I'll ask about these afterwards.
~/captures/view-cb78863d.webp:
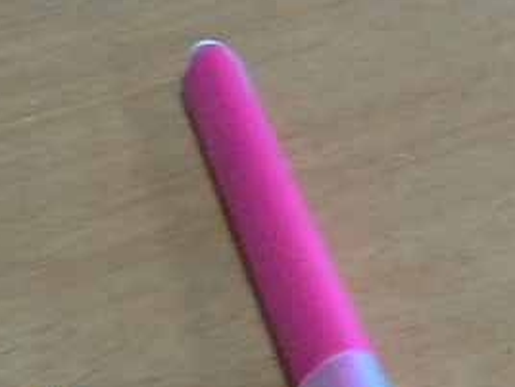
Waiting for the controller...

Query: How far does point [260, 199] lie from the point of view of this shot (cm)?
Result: 15.7 cm.
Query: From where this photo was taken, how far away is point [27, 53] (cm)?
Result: Around 21.6 cm.
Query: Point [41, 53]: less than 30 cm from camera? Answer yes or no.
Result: Yes.
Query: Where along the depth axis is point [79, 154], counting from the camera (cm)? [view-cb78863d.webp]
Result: I'd estimate 18.6 cm.
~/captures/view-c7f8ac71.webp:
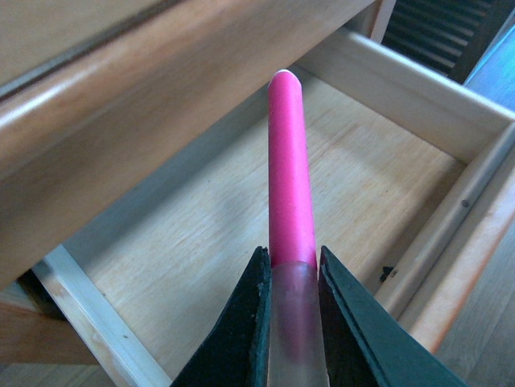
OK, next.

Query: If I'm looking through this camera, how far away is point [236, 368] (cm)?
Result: About 6.1 cm.
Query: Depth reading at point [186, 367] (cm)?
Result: I'd estimate 6.1 cm.
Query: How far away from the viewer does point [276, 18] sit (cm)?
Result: Maybe 19.0 cm.
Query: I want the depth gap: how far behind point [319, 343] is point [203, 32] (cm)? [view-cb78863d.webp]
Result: Roughly 8.8 cm farther from the camera.
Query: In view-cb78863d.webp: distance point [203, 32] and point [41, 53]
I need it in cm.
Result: It's about 4.4 cm.
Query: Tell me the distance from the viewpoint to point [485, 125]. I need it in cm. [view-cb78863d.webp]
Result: Somewhere near 18.6 cm.
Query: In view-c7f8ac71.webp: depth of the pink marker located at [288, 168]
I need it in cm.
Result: The depth is 11.9 cm.
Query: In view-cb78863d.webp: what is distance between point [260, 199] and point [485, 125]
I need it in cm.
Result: roughly 6.5 cm
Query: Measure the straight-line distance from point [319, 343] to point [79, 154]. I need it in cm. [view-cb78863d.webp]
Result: approx 8.4 cm
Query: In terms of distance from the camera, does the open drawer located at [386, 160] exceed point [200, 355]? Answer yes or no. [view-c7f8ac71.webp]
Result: Yes.
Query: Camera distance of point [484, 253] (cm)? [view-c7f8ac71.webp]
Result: Looks like 17.7 cm.
